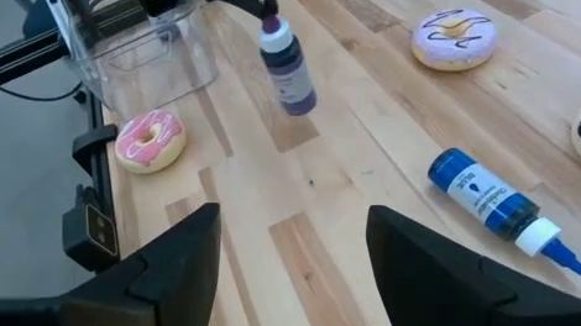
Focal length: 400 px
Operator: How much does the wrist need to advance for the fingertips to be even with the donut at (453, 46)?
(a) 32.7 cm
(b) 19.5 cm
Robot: (a) 32.7 cm
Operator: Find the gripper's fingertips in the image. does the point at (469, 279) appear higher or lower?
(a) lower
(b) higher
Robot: (a) lower
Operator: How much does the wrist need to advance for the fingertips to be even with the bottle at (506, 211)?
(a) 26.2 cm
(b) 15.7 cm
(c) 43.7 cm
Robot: (b) 15.7 cm
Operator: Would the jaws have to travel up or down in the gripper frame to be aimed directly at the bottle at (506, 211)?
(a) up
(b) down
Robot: (b) down
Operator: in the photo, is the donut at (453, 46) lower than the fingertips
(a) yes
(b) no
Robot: (b) no
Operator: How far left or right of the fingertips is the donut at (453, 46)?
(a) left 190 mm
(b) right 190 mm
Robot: (b) right 190 mm
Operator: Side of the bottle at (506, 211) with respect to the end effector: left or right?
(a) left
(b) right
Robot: (b) right
